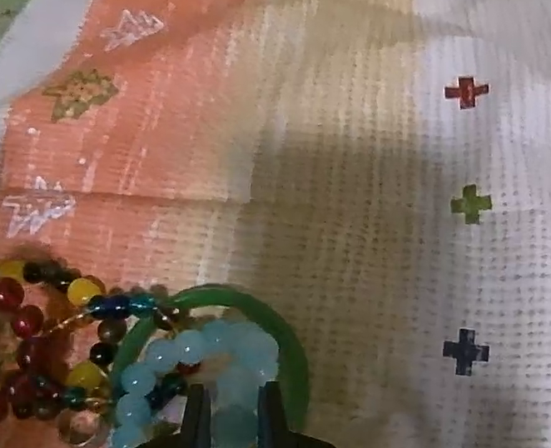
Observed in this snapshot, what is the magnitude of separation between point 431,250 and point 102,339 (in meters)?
0.128

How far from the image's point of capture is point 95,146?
0.782ft

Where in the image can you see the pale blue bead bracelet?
(198, 365)

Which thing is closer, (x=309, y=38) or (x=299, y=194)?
(x=299, y=194)

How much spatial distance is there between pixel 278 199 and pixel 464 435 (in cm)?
11.4

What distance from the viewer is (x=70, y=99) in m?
0.248

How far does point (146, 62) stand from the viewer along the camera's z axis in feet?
0.841

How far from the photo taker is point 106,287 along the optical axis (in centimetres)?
19.9

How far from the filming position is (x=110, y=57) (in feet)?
0.882

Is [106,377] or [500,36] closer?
[106,377]

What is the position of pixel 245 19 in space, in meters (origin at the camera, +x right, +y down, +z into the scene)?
(-0.015, -0.112, 0.265)

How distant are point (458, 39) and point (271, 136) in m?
0.107

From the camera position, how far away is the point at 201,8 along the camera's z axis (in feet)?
0.934

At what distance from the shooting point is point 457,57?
0.225 m

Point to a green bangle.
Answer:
(244, 307)

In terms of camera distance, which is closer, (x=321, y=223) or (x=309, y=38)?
(x=321, y=223)

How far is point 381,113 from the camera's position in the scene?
0.217m

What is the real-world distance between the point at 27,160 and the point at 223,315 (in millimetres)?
141

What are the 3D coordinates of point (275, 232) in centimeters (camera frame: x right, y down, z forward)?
(0.0, 0.3, 19.8)
